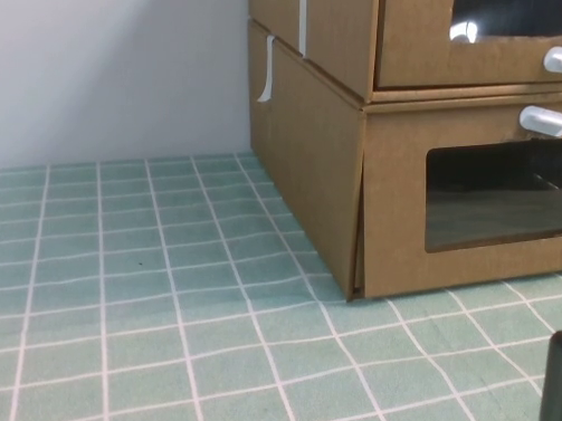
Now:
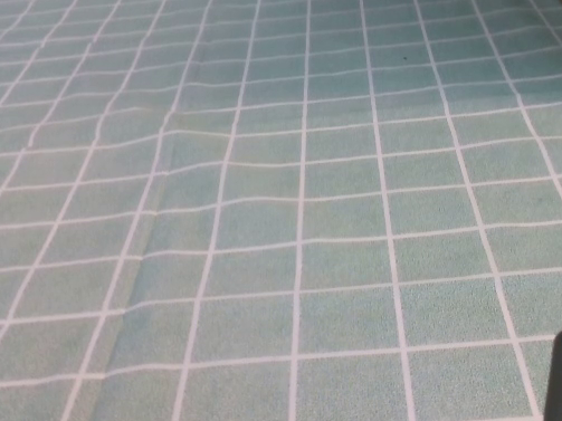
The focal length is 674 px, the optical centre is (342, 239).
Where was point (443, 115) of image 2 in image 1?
[175, 324]
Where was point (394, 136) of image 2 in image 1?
[123, 349]
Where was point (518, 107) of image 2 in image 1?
[249, 313]
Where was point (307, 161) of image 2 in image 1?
[23, 384]
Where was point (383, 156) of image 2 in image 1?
[109, 373]
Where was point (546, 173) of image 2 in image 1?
[272, 381]
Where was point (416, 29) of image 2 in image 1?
[154, 234]
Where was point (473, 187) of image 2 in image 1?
[201, 401]
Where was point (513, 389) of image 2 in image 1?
out of view
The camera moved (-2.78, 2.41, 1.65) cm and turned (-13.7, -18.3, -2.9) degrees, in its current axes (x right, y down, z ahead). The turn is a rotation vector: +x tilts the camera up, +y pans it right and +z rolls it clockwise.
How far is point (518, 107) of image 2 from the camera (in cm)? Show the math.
In image 1: (249, 313)
Lens distortion: small
Without the rotation = (249, 313) rotated by (13.7, 18.3, 2.9) degrees = (468, 150)
Parallax in x = 468 - 518 = -50 px
Pixels from centre = 468 - 342 = 126 px
Depth = (focal length * move right - pixels from centre * move ahead) / parallax = (674 * (-2.78) - 126 * 1.65) / (-50) = (-1873.72 - 207.9) / (-50) = -2081.62 / (-50) = 41.6 cm
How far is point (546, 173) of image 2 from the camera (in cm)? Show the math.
In image 1: (272, 381)
Lens distortion: small
Without the rotation = (272, 381) rotated by (13.7, 18.3, 2.9) degrees = (487, 219)
Parallax in x = 487 - 546 = -59 px
Pixels from centre = 487 - 342 = 145 px
Depth = (focal length * move right - pixels from centre * move ahead) / parallax = (674 * (-2.78) - 145 * 1.65) / (-59) = (-1873.72 - 239.25) / (-59) = -2112.97 / (-59) = 35.8 cm
